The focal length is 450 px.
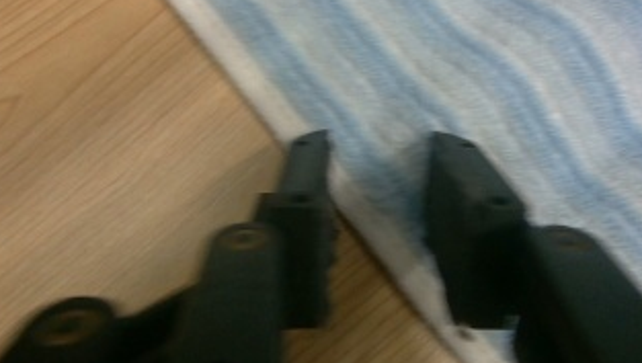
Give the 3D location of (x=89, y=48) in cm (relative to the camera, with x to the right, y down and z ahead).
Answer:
(-6.2, -3.6, 11.9)

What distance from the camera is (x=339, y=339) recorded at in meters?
0.11

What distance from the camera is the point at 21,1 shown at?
0.12 m

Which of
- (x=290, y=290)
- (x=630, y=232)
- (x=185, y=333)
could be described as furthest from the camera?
(x=630, y=232)

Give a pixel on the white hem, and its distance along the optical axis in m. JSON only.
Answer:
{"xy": [243, 78], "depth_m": 0.117}

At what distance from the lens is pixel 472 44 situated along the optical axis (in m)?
0.12

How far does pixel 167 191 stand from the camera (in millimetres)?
115

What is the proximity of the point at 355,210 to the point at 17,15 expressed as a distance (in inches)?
4.15

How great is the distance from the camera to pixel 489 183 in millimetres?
78

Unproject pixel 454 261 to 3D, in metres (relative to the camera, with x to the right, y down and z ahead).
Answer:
(0.024, 0.014, 0.080)

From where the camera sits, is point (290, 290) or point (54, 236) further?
point (54, 236)

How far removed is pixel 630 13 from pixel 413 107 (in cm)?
6.7

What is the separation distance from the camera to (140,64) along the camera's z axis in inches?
4.67

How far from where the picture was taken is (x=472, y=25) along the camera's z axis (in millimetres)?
117

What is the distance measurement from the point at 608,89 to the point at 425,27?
0.05 meters

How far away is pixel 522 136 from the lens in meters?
0.11

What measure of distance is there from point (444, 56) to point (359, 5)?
0.088 feet

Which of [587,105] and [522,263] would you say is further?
[587,105]
